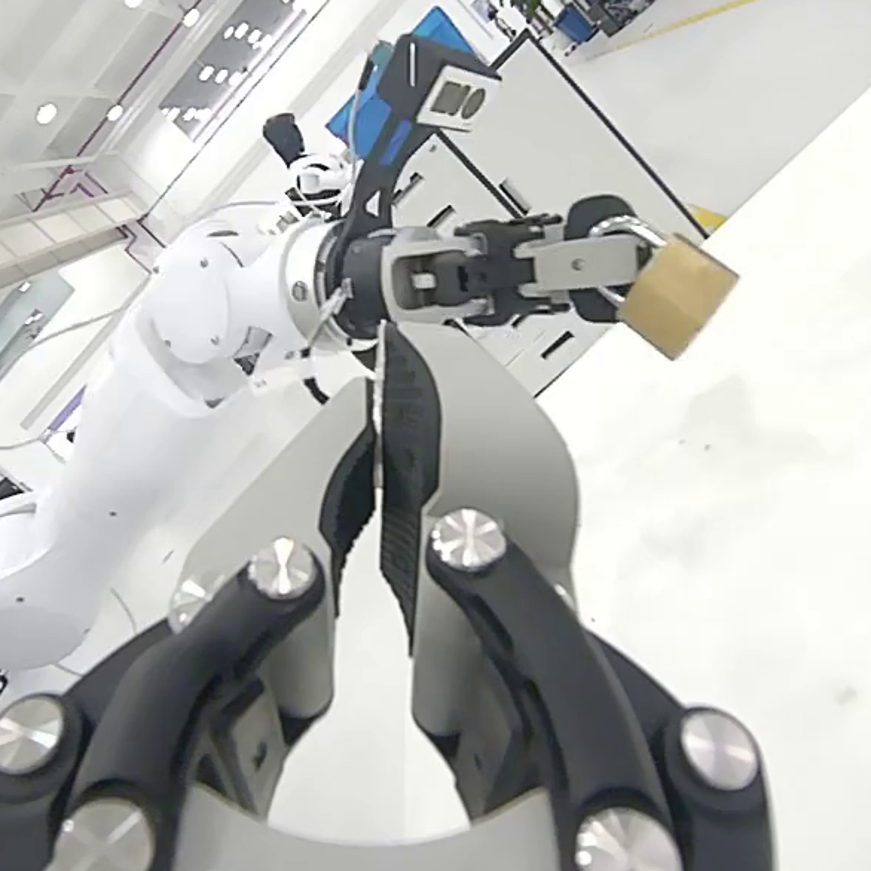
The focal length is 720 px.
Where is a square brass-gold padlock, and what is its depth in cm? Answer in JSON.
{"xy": [684, 286], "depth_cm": 29.8}
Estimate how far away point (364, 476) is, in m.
0.125
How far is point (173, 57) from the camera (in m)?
6.735
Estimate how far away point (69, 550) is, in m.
0.511
